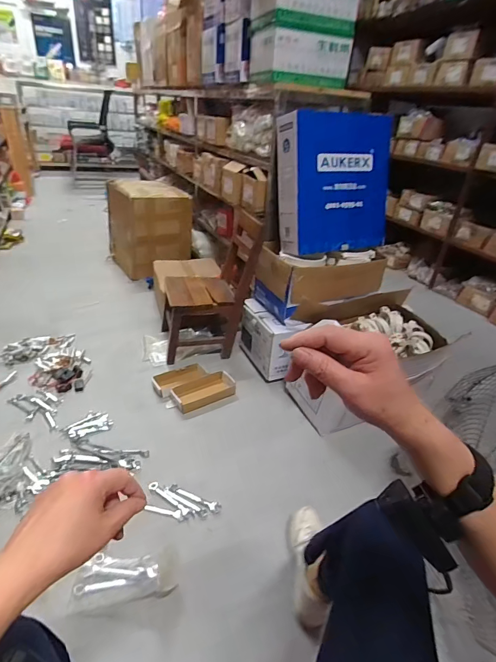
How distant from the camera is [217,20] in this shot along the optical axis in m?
1.681

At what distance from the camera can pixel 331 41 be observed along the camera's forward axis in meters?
1.292

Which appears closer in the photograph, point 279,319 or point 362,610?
point 362,610

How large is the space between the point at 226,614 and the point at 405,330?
0.984 meters

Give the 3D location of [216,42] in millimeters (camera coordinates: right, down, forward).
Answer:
(-140, -1295, 1668)

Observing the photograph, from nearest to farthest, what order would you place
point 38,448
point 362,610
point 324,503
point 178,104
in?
point 362,610, point 38,448, point 324,503, point 178,104

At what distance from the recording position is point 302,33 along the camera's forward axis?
1.240 metres

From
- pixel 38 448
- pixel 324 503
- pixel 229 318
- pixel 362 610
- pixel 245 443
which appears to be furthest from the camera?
pixel 229 318

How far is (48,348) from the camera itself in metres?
1.512

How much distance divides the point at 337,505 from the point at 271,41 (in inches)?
62.09

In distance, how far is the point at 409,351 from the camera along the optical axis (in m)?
1.275

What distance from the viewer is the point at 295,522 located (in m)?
0.916

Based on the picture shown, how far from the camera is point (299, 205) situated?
4.243 ft

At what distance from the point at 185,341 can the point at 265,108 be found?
96.1 cm

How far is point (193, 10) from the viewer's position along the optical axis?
1.808 m

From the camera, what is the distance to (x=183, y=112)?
7.536 feet

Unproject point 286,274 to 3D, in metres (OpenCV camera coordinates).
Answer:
(0.141, -0.204, 1.348)

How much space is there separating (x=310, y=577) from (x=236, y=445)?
633 mm

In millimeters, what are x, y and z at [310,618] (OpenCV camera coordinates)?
(127, 579, 750)

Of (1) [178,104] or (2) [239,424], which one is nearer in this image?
(2) [239,424]

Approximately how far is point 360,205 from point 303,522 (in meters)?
1.120

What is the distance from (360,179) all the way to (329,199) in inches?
6.58
